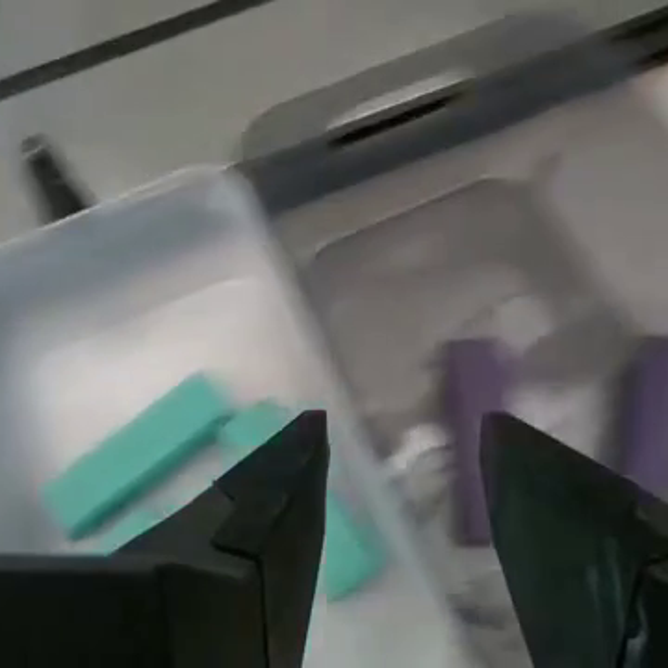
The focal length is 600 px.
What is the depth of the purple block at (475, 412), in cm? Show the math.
Physical span ≈ 7.8 cm
Endpoints: (475, 340), (475, 544)
Span in pixels = 544 − 340 = 204 px
Depth = focal length × physical span ÷ span in pixels = 600 × 7.8 ÷ 204 = 22.9 cm
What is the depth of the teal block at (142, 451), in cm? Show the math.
Physical span ≈ 7.8 cm
Endpoints: (53, 518), (223, 392)
Span in pixels = √((223 − 53)² + (518 − 392)²) = 212 px
Depth = focal length × physical span ÷ span in pixels = 600 × 7.8 ÷ 212 = 22.1 cm
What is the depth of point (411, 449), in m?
0.241
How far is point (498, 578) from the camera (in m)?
0.219
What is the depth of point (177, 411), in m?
0.234
